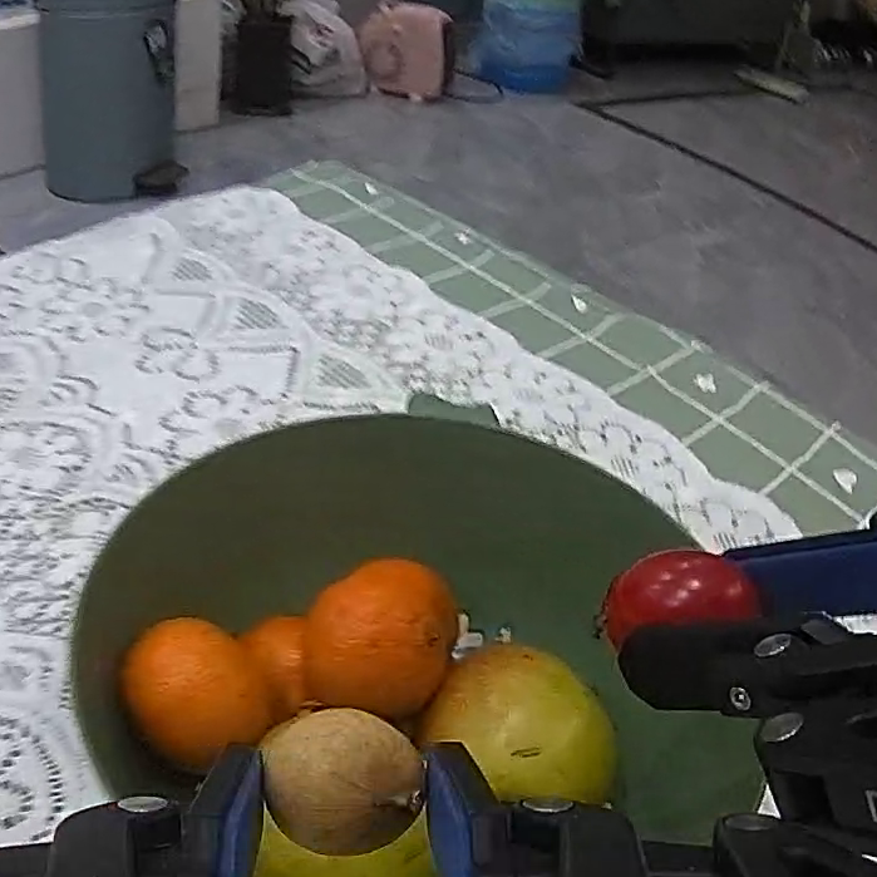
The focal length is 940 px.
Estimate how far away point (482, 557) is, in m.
0.34
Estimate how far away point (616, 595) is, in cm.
20.0
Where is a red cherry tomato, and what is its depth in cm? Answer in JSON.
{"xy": [674, 586], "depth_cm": 19.0}
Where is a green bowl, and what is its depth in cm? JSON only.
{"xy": [270, 518], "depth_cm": 31.4}
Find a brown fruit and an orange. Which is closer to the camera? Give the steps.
Brown fruit: pixel (339, 768), depth ≈ 14.4 cm
Orange: pixel (193, 689), depth ≈ 25.5 cm
Comparison: 14.4 < 25.5
Closer: brown fruit
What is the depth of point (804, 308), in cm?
154.6
